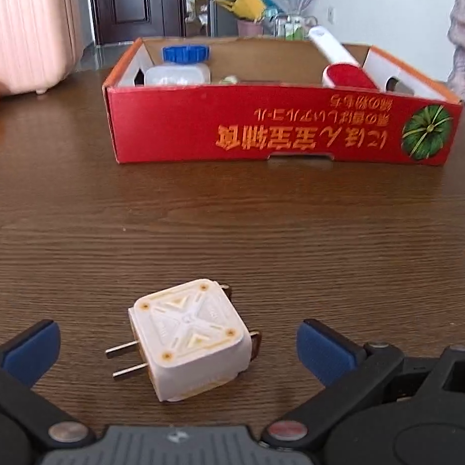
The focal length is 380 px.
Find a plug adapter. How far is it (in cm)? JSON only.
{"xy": [192, 343], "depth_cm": 14.5}
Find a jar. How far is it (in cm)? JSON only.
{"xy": [177, 72], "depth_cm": 36.9}
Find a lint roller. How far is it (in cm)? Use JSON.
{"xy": [347, 72], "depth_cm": 36.0}
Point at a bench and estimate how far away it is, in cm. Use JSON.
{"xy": [182, 217], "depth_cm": 26.3}
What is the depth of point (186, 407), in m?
0.155
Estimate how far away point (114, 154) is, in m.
0.341
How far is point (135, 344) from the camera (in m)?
0.178
